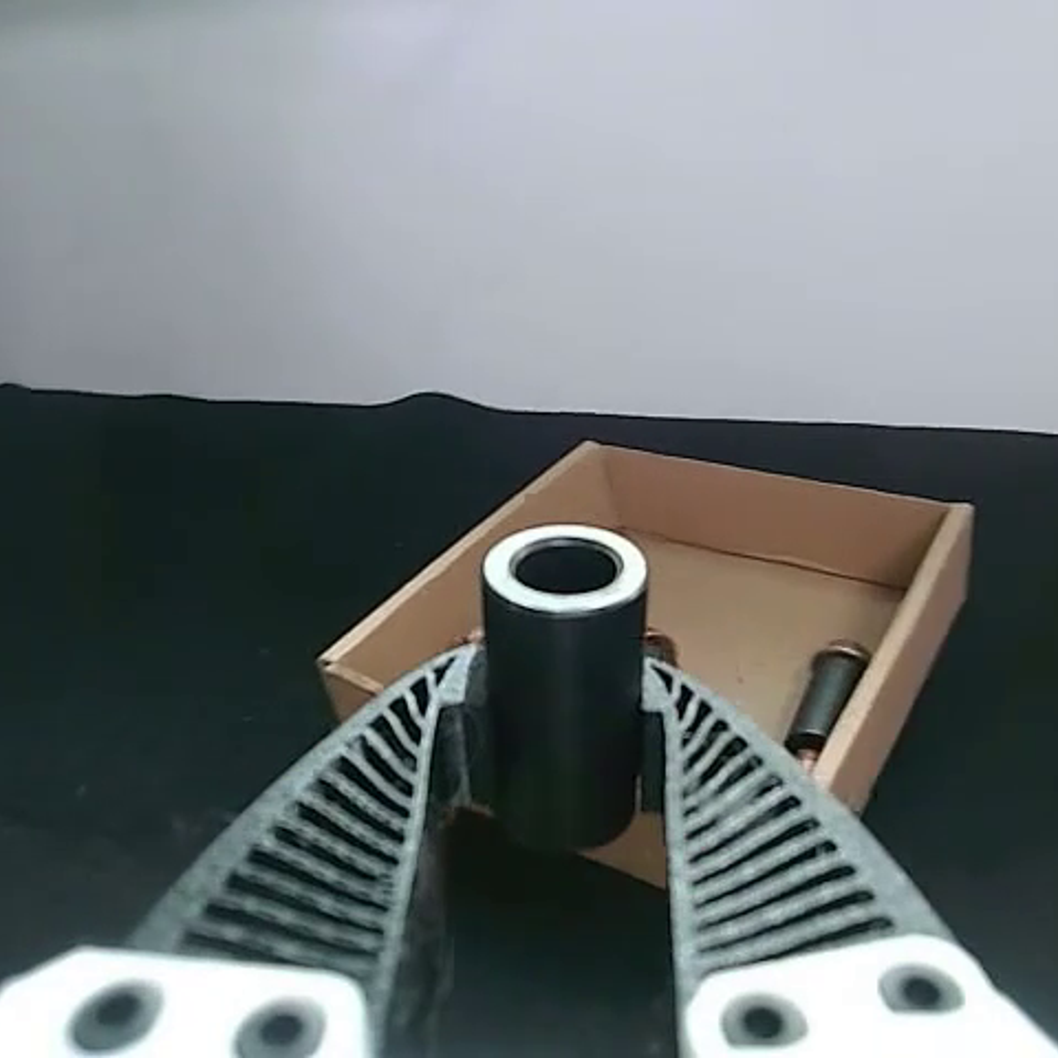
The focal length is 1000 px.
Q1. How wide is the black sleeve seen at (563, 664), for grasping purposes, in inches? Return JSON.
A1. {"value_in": 0.7}

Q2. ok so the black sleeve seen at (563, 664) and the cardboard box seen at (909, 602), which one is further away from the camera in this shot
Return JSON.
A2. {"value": "cardboard box"}

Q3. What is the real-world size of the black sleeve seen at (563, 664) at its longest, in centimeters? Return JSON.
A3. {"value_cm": 4.1}

